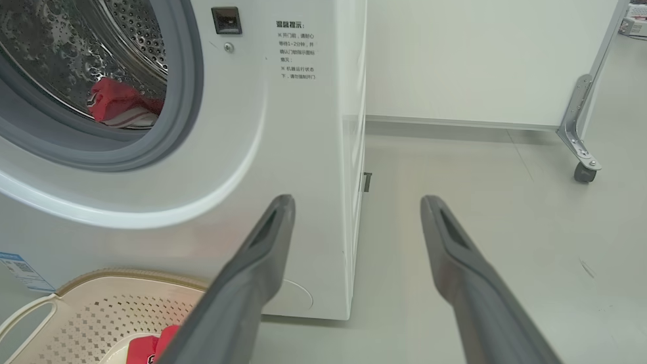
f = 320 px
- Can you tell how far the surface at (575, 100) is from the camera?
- roughly 76.1 centimeters
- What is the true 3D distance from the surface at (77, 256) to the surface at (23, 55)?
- roughly 26.9 centimeters
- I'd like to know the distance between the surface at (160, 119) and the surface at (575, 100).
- roughly 91.9 centimeters
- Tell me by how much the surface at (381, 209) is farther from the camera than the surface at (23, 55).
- roughly 29.3 centimeters
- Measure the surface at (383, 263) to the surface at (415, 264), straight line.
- roughly 5.9 centimeters
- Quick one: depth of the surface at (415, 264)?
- roughly 58.8 centimeters
